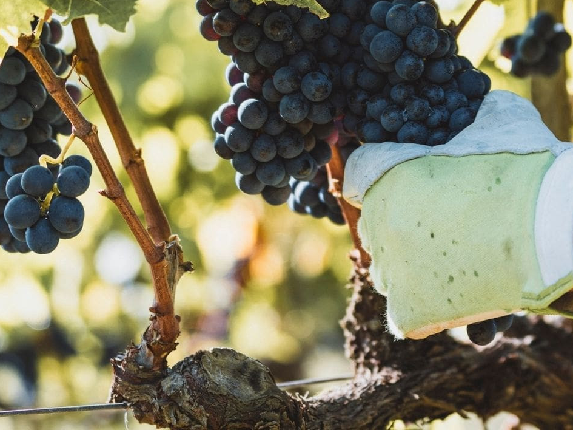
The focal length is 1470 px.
Q1. the vine branch located at (119, 130), width
No need to be exact.
A1. approx. 0.01 m

Q2. Along the viewing direction, how far away is the vine branch located at (119, 130)? No need to be exact.
A2. approx. 0.86 m

